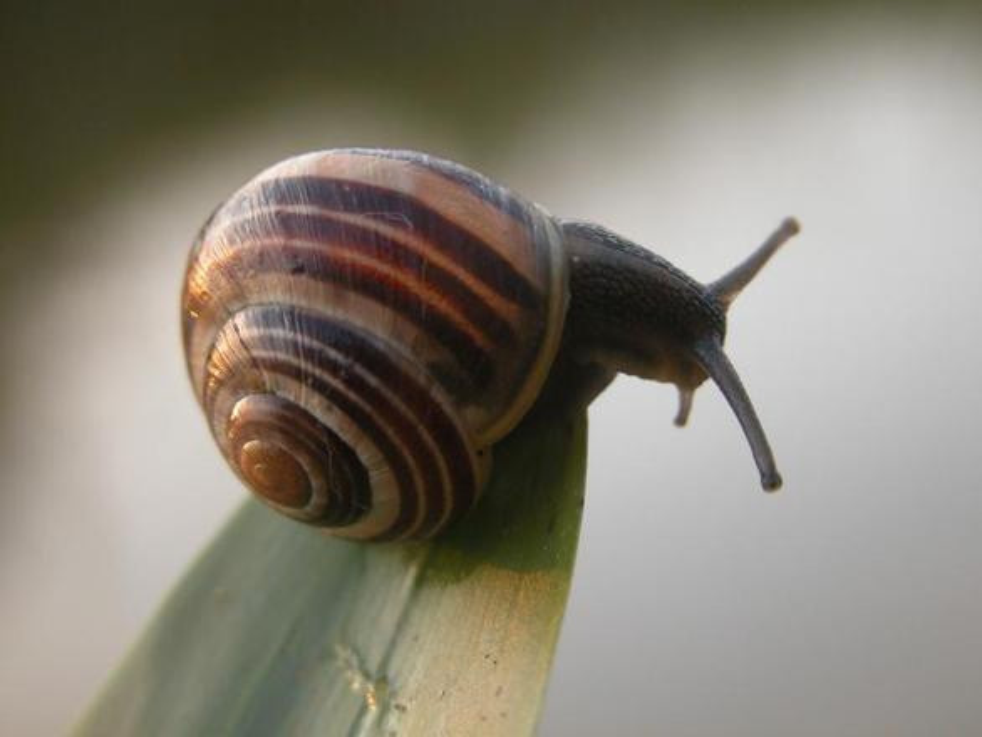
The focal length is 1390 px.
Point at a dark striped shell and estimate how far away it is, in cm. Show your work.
Position in the image: (371, 334)
Edge pixels: (284, 511), (454, 166)
Apparent span = √((454 - 284)² + (511 - 166)²) = 385 px
Real span ≈ 1.9 cm
Depth = focal length · real span / apparent span = 1390 · 1.9 / 385 = 6.9 cm
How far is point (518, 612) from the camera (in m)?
0.064
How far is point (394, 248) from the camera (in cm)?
6.8
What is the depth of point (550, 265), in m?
0.071
